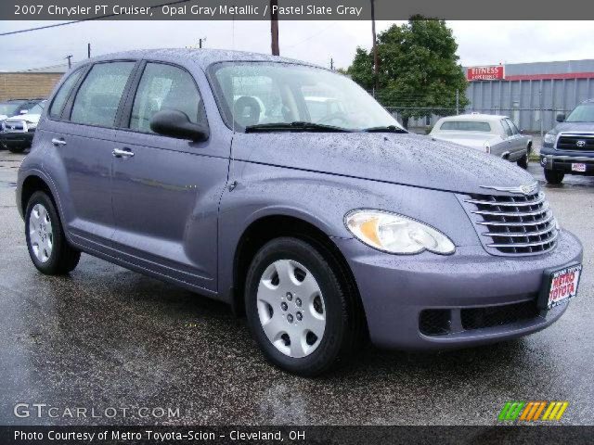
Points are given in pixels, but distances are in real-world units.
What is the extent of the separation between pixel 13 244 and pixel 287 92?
4.01 meters

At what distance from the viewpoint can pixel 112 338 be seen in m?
4.09

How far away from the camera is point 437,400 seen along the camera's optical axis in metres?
3.28

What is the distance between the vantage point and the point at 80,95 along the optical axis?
5.22m

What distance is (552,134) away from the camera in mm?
14070

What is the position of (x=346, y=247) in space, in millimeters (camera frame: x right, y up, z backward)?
(232, -119, -3164)

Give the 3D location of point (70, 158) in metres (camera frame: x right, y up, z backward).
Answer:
(-1.68, 0.47, -5.01)

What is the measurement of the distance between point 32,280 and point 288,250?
9.63 ft

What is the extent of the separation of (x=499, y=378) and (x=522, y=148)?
14.5m

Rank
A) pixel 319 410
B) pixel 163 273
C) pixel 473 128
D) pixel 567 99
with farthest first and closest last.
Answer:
1. pixel 567 99
2. pixel 473 128
3. pixel 163 273
4. pixel 319 410

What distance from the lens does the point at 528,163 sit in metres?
20.2

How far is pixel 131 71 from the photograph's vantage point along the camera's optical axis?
4.71 metres

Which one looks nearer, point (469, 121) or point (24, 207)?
point (24, 207)

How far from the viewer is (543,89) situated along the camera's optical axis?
132ft

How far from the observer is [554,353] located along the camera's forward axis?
3916 millimetres

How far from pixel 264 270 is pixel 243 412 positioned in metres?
0.78

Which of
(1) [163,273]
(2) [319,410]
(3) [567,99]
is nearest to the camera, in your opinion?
(2) [319,410]

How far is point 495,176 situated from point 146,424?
2057 millimetres

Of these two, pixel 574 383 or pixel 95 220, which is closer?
pixel 574 383

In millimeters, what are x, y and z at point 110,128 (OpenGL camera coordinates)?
(-1296, 656, -4711)

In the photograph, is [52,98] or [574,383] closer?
[574,383]

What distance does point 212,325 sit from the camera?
4.40 meters

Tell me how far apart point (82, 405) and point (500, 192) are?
2238mm
